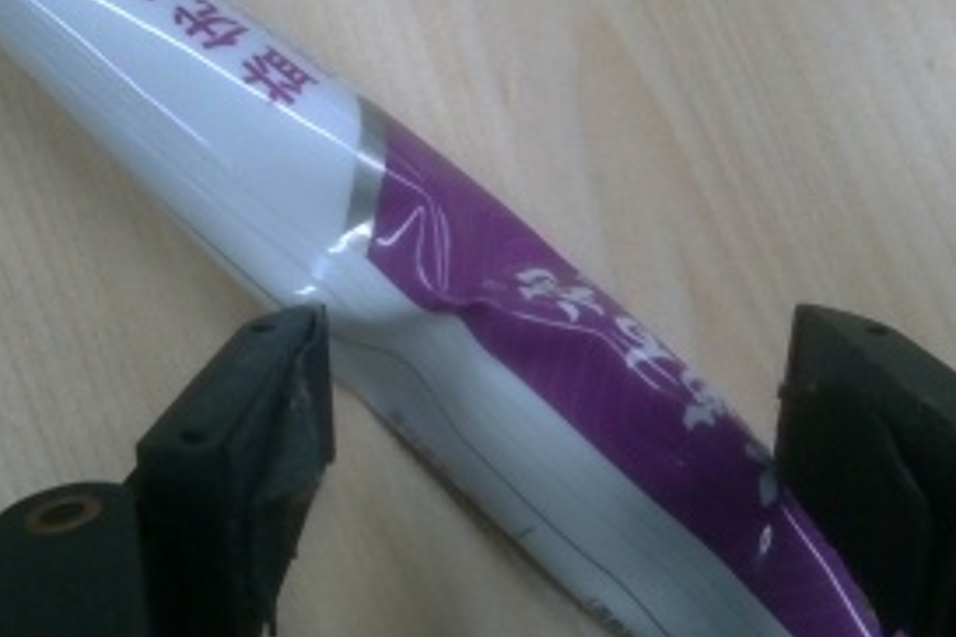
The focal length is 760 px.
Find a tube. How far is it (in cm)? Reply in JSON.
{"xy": [520, 379], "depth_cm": 10.4}
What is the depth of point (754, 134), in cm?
14.4
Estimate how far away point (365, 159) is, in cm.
10.0
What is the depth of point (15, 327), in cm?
11.5
